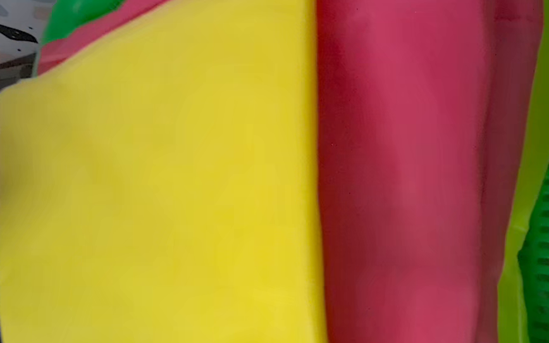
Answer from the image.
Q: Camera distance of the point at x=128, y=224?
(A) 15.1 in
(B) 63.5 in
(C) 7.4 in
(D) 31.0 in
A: C
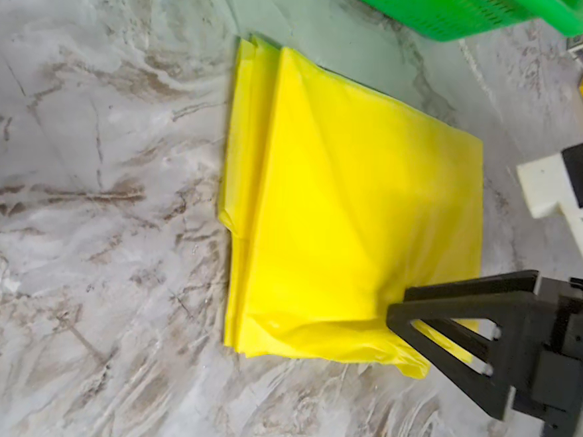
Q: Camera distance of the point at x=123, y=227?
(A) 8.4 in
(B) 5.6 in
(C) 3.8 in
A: A
